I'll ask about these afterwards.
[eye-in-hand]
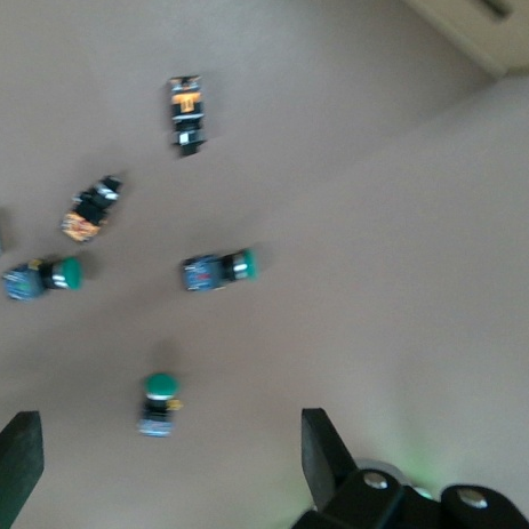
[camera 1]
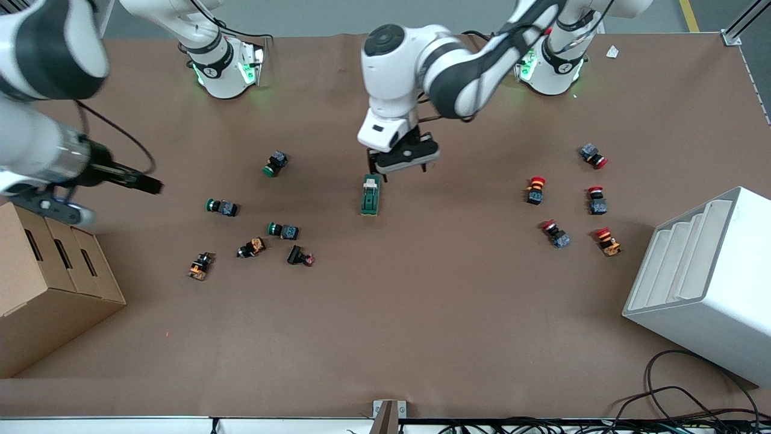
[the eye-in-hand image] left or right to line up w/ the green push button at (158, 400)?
left
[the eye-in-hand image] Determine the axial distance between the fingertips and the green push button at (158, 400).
36.6 cm
